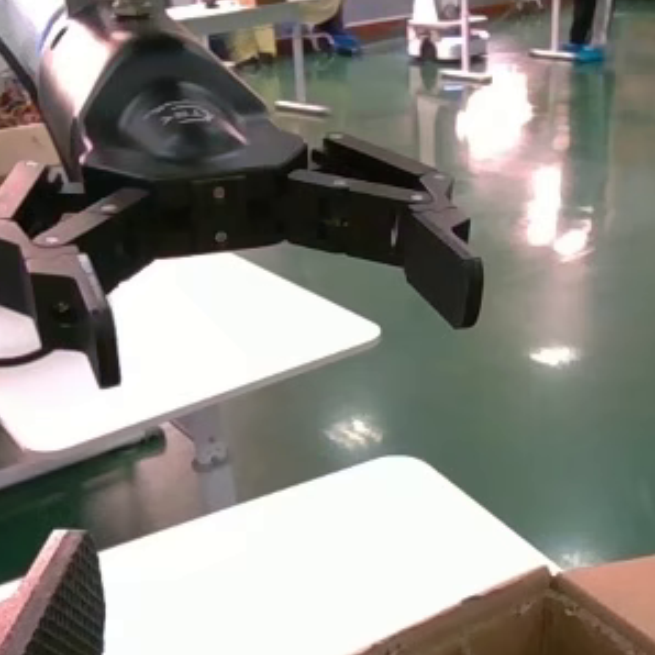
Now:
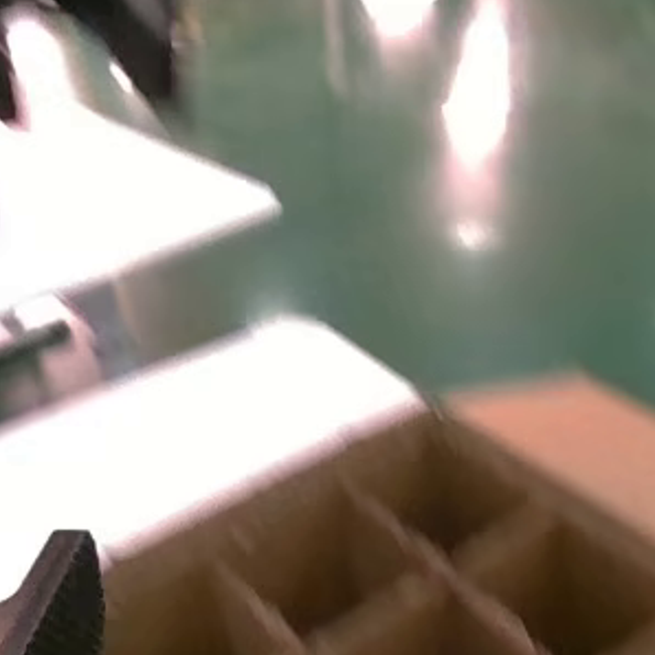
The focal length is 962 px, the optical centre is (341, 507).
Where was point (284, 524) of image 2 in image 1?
out of view
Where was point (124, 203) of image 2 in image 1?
[230, 323]
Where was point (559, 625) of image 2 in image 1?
out of view
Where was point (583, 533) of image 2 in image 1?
out of view
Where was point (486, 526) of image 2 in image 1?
out of view
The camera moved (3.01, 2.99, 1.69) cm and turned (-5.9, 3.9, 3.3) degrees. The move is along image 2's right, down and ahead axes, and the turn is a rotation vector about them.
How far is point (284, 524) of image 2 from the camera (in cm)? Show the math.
In image 1: out of view, so can't triangulate
Depth by eye ≈ 51.8 cm
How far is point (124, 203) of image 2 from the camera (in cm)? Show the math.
In image 1: (230, 323)
Lens distortion: small
With the camera's turn undone = (230, 323) rotated by (5.9, -3.9, -3.3) degrees = (146, 224)
Parallax in x = 146 - 124 = 22 px
Pixels from centre = 146 - 341 = -195 px
Depth = (focal length × move right - pixels from centre × move ahead) / parallax = (962 × 3.01 - (-195) × 1.69) / 22 = (2895.62 - (-329.55)) / 22 = 3225.17 / 22 = 146.6 cm
